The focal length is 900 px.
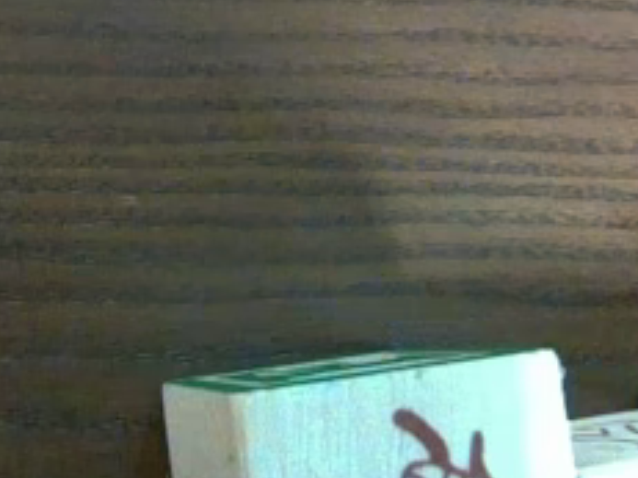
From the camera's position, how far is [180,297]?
0.331ft

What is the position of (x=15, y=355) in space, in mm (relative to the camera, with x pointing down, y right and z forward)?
(13, -33, 93)

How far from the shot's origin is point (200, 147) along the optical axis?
104 mm

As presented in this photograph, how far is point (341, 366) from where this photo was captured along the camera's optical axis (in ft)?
0.308

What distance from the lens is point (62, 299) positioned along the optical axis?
3.77 inches

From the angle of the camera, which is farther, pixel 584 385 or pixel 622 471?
pixel 584 385

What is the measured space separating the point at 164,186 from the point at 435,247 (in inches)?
1.33

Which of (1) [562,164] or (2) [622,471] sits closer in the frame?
(2) [622,471]

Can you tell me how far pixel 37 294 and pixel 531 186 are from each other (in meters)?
0.062

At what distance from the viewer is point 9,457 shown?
9.1 cm

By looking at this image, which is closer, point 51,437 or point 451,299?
point 51,437

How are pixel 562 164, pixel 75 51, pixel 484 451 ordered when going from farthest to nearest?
1. pixel 562 164
2. pixel 75 51
3. pixel 484 451

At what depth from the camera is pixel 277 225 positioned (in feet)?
0.348

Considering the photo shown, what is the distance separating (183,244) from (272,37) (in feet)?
0.089

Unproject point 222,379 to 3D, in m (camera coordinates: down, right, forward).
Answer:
(0.014, -0.010, 0.089)

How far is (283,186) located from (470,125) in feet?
0.084

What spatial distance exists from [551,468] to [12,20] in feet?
0.234

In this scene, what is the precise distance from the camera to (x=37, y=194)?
96mm

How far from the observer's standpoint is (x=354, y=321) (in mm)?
108

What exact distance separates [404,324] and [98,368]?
37 mm

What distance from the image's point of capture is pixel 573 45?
0.124 metres

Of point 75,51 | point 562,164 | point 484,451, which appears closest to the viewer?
point 484,451

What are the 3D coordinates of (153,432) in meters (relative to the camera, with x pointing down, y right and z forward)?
(0.022, -0.018, 0.098)
